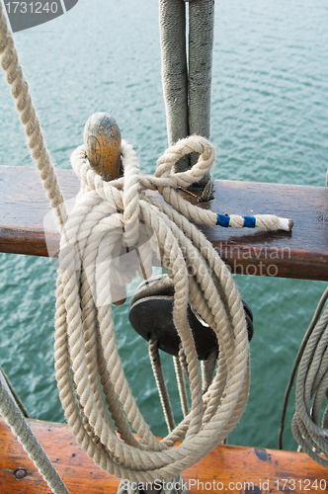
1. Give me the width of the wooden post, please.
2.3 inches
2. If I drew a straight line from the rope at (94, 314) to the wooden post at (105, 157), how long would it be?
12.4 inches
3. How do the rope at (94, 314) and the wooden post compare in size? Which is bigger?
the rope
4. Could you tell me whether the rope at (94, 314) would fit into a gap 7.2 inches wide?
no
